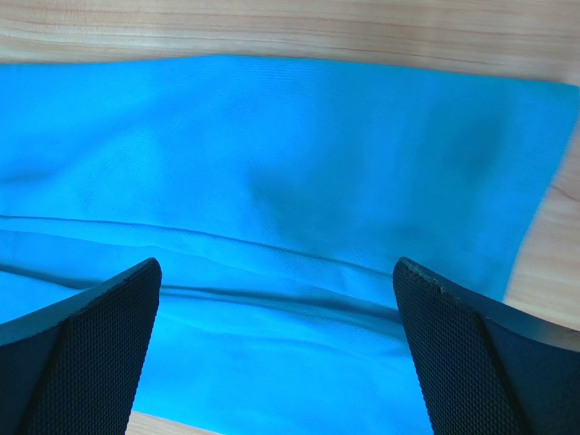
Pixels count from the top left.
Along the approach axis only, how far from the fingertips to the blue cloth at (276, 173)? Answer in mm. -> 57 millimeters or so.
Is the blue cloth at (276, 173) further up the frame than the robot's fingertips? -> Yes.
